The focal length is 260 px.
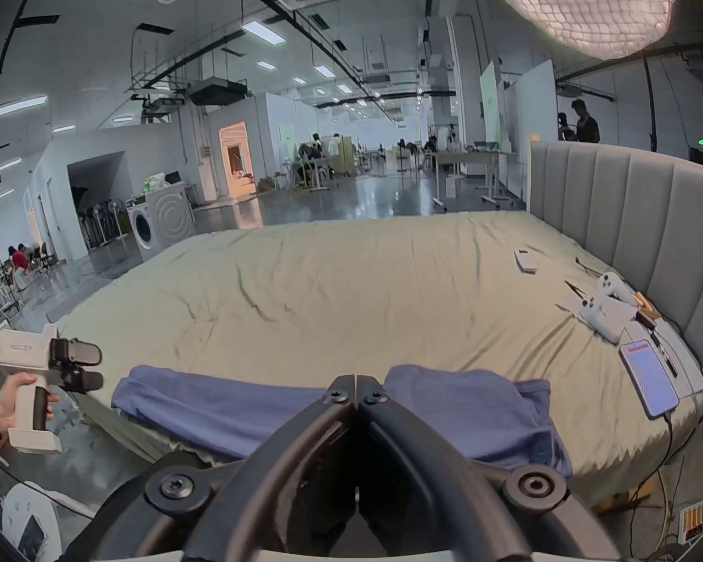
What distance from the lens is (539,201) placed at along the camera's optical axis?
92.3 cm

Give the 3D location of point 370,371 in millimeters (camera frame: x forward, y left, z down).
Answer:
(398, -29, 143)

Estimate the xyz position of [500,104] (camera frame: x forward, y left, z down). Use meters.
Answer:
(2.846, -2.213, -2.590)

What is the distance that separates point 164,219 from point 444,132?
6840 millimetres

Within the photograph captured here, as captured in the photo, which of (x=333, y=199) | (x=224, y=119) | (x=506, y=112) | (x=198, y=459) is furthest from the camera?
(x=224, y=119)

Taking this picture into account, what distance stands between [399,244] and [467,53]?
6.328 meters

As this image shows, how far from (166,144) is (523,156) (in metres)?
8.893

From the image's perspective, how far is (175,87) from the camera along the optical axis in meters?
4.921

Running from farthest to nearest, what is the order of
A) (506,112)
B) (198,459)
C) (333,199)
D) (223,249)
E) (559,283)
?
(333,199)
(506,112)
(223,249)
(559,283)
(198,459)

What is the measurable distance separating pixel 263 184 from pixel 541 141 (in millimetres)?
7288

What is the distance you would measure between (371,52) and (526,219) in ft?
26.941

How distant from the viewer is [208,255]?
1027mm

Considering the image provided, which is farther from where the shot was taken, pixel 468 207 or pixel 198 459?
pixel 468 207

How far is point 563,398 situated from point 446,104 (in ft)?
26.147

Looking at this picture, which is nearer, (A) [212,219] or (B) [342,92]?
(A) [212,219]

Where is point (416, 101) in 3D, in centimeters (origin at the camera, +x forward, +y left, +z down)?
(611.7, -186.3, -511.1)

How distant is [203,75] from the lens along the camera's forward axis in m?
5.242

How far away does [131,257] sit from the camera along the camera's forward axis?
311.1cm

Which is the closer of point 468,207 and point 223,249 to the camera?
point 223,249

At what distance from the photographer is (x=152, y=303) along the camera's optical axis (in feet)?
2.229

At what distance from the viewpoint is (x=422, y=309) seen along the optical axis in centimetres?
52.6

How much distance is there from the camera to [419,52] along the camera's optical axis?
5.483 m

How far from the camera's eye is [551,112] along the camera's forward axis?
1.725 metres
